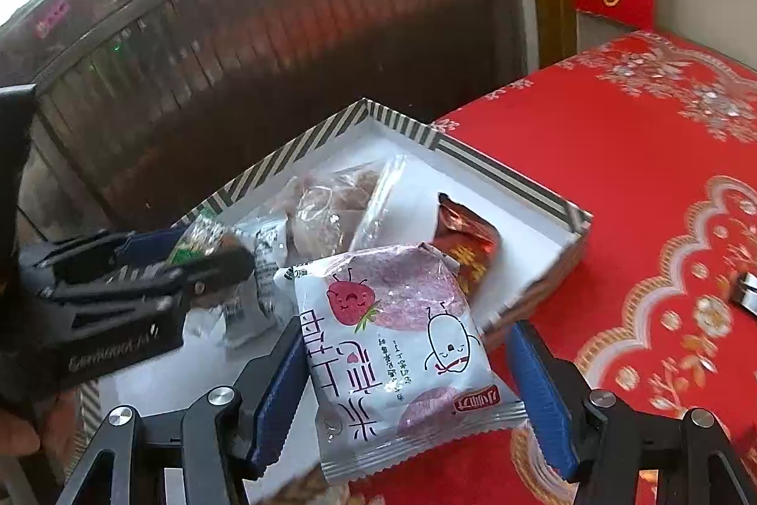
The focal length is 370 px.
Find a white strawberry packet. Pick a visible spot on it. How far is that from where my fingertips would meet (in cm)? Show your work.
Where the fingertips would meet: at (413, 339), depth ≈ 12.9 cm
White strawberry packet: at (402, 379), depth ≈ 9.7 cm
Ahead = object depth - fingertip depth = 9.7 - 12.9 = -3.2 cm
Right of the fingertips ≈ -0.3 cm
Down from the fingertips ≈ 0.3 cm
Total distance = sqrt(ahead^2 + right^2 + down^2) = sqrt((-3.2)^2 + (-0.3)^2 + 0.3^2) = 3.2 cm
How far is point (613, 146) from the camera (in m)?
0.26
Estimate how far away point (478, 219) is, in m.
0.21
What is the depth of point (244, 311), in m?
0.20
